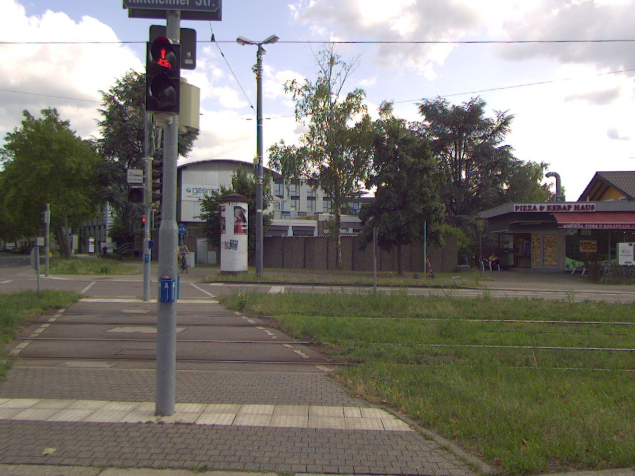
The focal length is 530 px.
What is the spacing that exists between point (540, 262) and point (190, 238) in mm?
29061

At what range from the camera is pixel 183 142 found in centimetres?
4873

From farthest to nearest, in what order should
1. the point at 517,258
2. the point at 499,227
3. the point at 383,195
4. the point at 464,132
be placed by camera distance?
the point at 464,132, the point at 499,227, the point at 517,258, the point at 383,195

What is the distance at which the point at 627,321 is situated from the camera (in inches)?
420

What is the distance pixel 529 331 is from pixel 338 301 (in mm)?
4433

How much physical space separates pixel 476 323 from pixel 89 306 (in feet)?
26.9

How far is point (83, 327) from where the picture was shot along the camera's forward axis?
8884mm

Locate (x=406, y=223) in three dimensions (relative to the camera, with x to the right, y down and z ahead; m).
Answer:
(4.77, -0.77, 28.98)

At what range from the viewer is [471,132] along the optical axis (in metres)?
58.8

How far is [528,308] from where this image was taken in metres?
12.0

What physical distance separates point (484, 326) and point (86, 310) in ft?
26.7

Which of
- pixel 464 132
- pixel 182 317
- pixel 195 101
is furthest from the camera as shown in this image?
pixel 464 132

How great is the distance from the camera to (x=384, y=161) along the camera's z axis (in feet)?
94.2

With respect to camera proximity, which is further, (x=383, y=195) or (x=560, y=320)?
(x=383, y=195)

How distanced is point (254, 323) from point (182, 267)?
77.3 ft

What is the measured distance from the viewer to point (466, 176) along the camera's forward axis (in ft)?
181

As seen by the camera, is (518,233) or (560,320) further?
(518,233)

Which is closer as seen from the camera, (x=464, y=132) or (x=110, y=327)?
(x=110, y=327)

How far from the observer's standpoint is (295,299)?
12.8 m

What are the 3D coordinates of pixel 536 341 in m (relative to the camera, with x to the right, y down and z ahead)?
(3.35, 1.53, 8.34)

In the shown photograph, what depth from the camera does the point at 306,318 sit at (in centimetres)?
984

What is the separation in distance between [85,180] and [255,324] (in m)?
44.6

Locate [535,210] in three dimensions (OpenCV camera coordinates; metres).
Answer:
(12.81, -1.54, 32.02)
